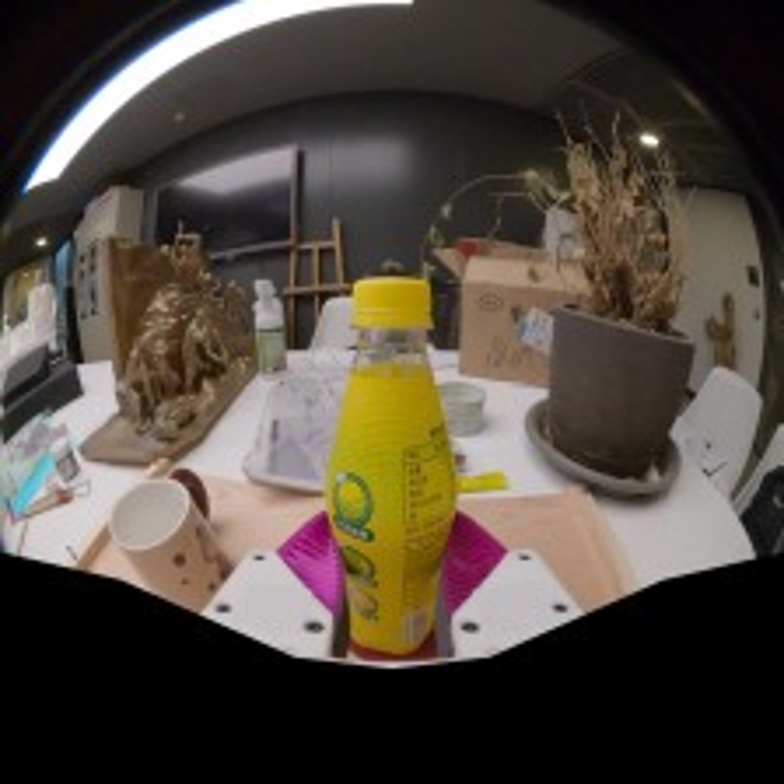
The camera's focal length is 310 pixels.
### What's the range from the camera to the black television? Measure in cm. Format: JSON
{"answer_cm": 188.4}

